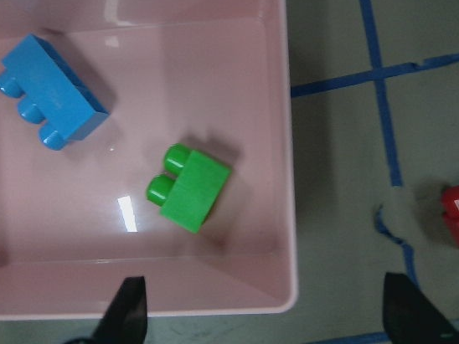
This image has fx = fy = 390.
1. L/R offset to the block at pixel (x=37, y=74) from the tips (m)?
left by 0.186 metres
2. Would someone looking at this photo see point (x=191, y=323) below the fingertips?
yes
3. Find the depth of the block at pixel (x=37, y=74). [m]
0.341 metres
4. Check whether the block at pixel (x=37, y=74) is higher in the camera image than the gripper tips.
yes
